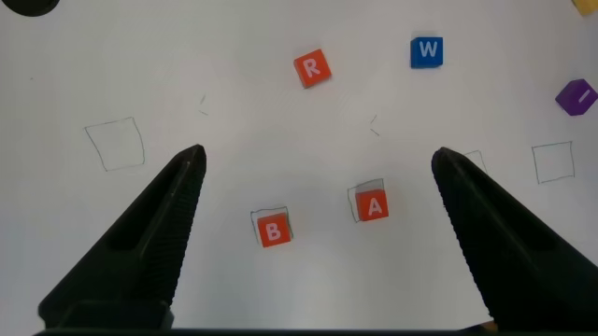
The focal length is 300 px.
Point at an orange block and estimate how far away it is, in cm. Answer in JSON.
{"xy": [372, 205], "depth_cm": 32.4}
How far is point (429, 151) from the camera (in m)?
0.342
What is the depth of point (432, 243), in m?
0.349
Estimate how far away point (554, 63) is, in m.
0.351
